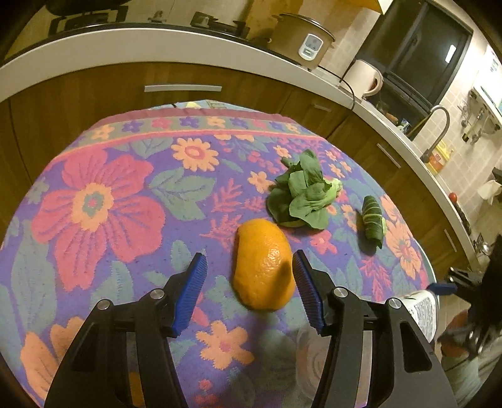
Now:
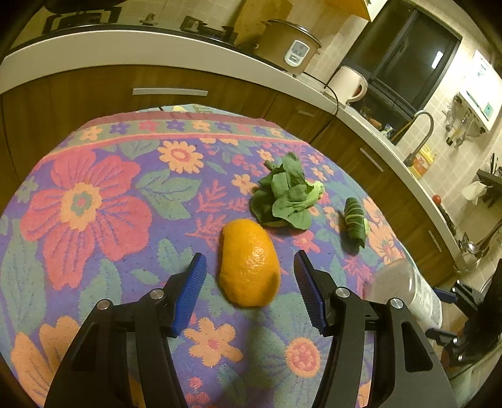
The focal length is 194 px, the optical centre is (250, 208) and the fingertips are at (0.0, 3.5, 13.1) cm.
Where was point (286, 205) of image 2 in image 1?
[303, 204]
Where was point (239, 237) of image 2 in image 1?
[254, 238]
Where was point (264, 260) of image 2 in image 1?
[280, 262]
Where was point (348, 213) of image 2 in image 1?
[366, 212]
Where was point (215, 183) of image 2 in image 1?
[231, 182]
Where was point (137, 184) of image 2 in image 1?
[150, 184]
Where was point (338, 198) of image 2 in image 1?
[356, 196]
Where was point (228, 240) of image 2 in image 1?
[243, 241]
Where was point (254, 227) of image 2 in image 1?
[270, 227]
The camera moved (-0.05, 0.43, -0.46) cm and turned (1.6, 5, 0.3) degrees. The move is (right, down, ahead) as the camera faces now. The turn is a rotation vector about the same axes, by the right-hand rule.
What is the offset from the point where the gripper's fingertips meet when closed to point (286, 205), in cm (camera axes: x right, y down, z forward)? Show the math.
Match in image 1: (303, 204)
Lens distortion: small
With the camera's turn undone = (303, 204) rotated by (-1.6, -5, -0.3) degrees = (285, 209)
Parallax in y = 209 - 205 = 4 px, too small to triangulate
Depth: about 18.5 cm
Right of the camera = (x - centre x) * depth / focal length = (286 - 250) * 18.5 / 194 = 3.4 cm
Down from the camera = (y - centre y) * depth / focal length = (205 - 208) * 18.5 / 194 = -0.3 cm
From the fingertips = (right, down, depth) - fingertips = (3.4, -0.3, 18.5) - (0.0, 3.5, 13.1) = (3.4, -3.8, 5.4) cm
Between the fingers? no
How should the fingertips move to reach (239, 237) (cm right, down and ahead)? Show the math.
Match in image 1: (254, 238)
Lens distortion: small
With the camera's turn undone = (254, 238) rotated by (-1.6, -5, -0.3) degrees = (237, 244)
Parallax in y = 244 - 237 = 7 px, too small to triangulate
Depth: about 13.7 cm
Right of the camera = (x - centre x) * depth / focal length = (239 - 250) * 13.7 / 194 = -0.8 cm
Down from the camera = (y - centre y) * depth / focal length = (237 - 208) * 13.7 / 194 = 2.0 cm
From the fingertips = (right, down, depth) - fingertips = (-0.8, 2.0, 13.7) - (0.0, 3.5, 13.1) = (-0.8, -1.5, 0.6) cm
Between the fingers? maybe
